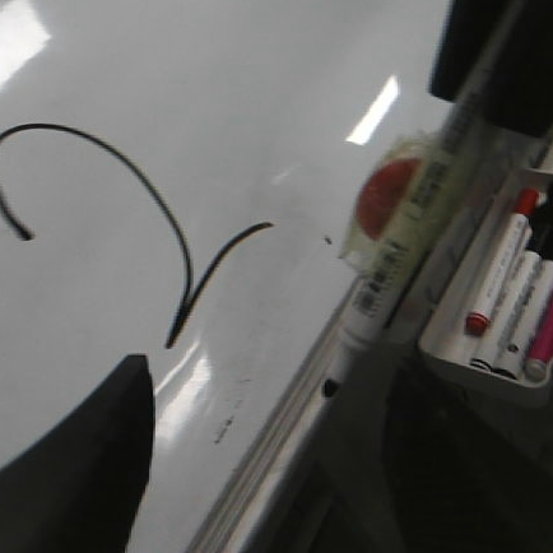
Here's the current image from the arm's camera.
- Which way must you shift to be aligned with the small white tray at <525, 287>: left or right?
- right
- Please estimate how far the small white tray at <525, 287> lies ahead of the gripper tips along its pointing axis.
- 0.294 m
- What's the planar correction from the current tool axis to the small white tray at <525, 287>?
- 0.181 m to the right, then 0.124 m down
